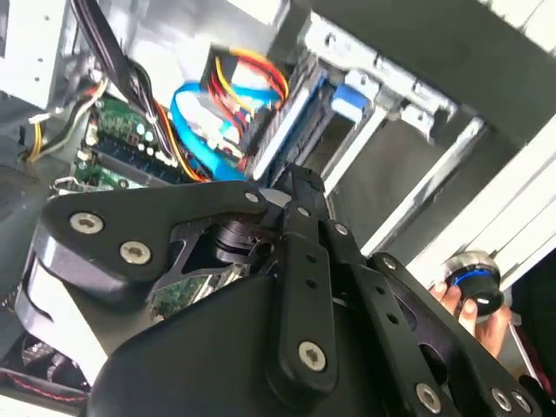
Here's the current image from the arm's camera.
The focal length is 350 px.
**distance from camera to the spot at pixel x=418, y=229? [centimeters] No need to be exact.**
approx. 19 cm

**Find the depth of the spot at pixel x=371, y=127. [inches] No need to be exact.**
approx. 7 in

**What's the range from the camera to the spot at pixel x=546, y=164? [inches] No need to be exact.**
approx. 14 in

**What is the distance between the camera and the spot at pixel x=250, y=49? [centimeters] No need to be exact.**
approx. 30 cm

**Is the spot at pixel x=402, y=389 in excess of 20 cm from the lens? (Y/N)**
N

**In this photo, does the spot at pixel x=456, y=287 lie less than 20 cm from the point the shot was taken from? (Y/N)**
N

